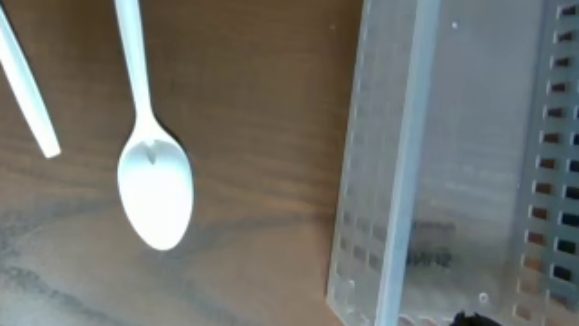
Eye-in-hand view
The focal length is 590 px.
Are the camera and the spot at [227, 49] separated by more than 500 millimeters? No
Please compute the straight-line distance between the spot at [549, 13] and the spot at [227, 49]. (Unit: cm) Approximately 18.0 centimeters
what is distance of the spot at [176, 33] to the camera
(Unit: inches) Approximately 11.6 inches
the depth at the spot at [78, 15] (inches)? Approximately 10.9 inches
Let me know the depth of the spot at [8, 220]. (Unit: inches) Approximately 10.9 inches
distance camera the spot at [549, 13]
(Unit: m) Approximately 0.349 meters
